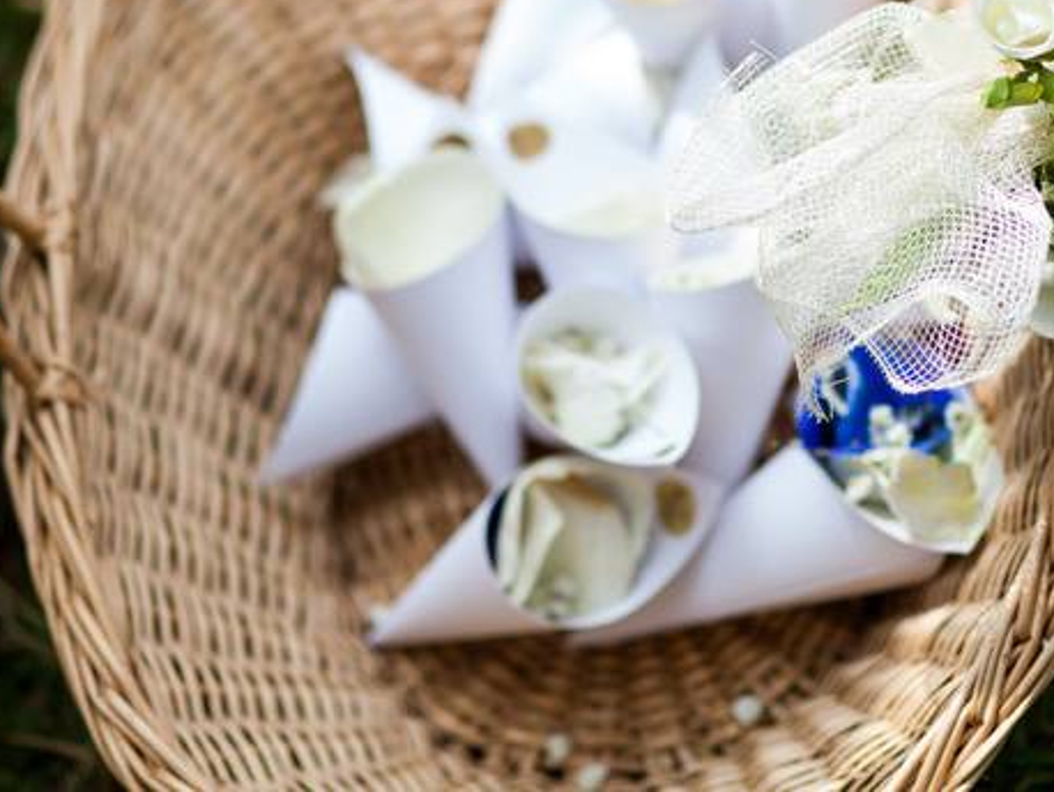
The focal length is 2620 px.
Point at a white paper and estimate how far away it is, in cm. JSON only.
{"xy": [776, 556], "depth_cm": 90.4}
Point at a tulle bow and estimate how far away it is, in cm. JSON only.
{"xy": [960, 171], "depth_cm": 80.7}
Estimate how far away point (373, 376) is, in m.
0.97
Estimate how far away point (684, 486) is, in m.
0.92
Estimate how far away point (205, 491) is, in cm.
95.2
